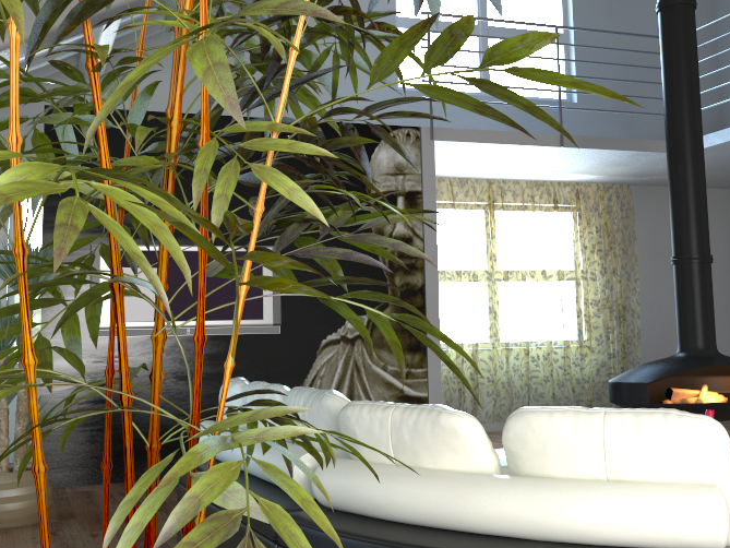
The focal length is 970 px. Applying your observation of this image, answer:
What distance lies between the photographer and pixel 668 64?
6.00 meters

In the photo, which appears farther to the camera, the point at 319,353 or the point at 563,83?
the point at 319,353

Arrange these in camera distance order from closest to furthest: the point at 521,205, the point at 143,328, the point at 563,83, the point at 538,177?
1. the point at 563,83
2. the point at 143,328
3. the point at 538,177
4. the point at 521,205

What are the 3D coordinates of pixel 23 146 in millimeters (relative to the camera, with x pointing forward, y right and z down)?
(1718, -605, -226)

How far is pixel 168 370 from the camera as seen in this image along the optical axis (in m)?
6.89

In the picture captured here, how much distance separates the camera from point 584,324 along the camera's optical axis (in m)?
20.7

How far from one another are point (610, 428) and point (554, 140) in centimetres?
636

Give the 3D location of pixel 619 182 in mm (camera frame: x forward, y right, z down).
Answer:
(10115, 2682, -961)

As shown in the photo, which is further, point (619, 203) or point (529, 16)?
point (619, 203)

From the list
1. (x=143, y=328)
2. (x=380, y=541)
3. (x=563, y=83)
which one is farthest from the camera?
(x=143, y=328)

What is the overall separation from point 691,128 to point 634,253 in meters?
10.8

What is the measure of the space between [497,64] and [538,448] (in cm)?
117

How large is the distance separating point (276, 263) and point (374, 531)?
1.30 metres

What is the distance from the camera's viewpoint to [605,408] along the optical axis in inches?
79.7

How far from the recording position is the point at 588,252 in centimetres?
1590

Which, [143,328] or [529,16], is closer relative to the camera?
[143,328]

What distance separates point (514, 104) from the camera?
1.13 m

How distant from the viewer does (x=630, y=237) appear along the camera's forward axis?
54.1 ft

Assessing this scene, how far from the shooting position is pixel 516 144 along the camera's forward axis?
7947mm

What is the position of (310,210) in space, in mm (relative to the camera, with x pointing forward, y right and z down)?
(1118, -63, -74)

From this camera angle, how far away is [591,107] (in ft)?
33.5

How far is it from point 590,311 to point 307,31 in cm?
1475

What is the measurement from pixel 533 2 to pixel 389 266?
4.25 metres
